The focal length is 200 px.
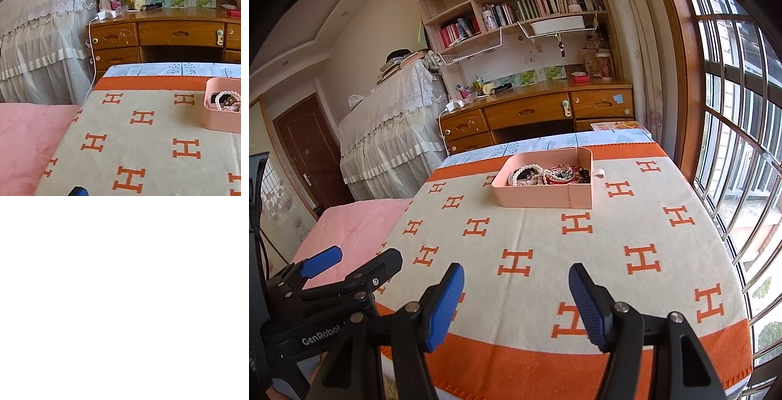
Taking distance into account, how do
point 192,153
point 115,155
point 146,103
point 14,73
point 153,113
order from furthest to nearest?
point 14,73, point 146,103, point 153,113, point 115,155, point 192,153

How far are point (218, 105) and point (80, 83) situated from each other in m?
1.136

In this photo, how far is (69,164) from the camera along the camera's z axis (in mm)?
334

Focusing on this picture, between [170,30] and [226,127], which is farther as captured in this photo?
[170,30]

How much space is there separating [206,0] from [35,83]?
1472 millimetres

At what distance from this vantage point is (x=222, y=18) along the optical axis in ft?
2.938

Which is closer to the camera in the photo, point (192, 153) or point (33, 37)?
point (192, 153)

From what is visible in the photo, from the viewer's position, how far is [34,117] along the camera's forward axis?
2.518ft

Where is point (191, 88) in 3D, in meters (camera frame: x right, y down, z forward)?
(0.173, -0.027, 0.456)

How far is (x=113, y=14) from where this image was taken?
1189mm

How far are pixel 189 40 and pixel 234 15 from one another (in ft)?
1.111

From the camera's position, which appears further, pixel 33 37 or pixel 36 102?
pixel 36 102

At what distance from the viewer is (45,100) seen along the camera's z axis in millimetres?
1539

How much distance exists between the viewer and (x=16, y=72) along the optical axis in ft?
4.771

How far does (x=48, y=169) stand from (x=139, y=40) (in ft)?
3.163

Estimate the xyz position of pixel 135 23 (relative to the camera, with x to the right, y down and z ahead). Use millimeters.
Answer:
(68, -440, 1092)

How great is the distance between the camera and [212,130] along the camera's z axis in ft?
1.057

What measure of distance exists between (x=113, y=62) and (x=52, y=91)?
1.783 ft

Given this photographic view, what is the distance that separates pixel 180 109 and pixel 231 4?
132.6 cm

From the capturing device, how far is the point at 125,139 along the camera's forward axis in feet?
1.165

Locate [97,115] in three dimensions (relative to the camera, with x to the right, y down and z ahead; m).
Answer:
(-0.053, 0.038, 0.440)

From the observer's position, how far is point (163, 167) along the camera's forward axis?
28.2 centimetres

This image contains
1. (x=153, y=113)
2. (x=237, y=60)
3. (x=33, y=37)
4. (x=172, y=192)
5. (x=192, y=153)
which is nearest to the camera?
(x=172, y=192)
